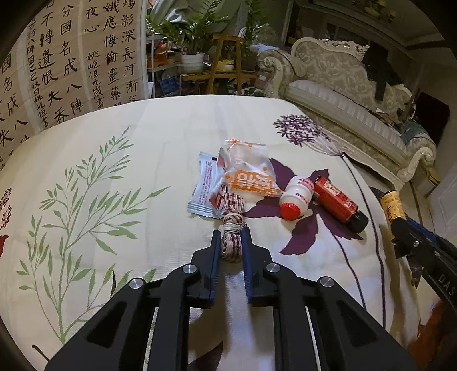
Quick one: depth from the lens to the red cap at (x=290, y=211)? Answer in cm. 13.7 centimetres
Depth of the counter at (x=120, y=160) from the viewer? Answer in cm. 17.5 centimetres
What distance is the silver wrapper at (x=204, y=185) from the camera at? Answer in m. 0.152 metres
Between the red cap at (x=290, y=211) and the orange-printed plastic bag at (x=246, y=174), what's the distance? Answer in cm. 5.0 centimetres
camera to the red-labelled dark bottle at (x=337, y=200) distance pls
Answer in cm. 14.4 centimetres
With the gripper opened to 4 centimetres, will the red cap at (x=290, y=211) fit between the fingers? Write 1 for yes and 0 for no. 1
